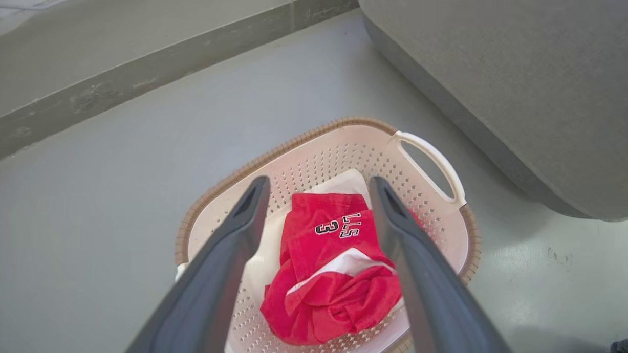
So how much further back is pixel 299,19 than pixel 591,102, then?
Along the optical axis, pixel 299,19 is offset behind pixel 591,102 by 11.9 in.
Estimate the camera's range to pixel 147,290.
From the viewpoint of this photo, pixel 147,290 is 13.8 in away.
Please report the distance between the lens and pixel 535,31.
The estimated depth of pixel 535,31 from the camera is 9.9 in.
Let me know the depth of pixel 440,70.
Seen from the camera, pixel 440,70 lies at a depth of 14.7 in.
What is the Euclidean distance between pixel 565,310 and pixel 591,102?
The real-world distance between pixel 565,310 and pixel 591,102 is approximately 13.0 in.
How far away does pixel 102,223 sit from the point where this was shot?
The picture puts pixel 102,223 at a depth of 15.1 in.
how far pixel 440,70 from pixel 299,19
The real-world distance between pixel 440,70 and pixel 299,19 is approximately 13.4 in.
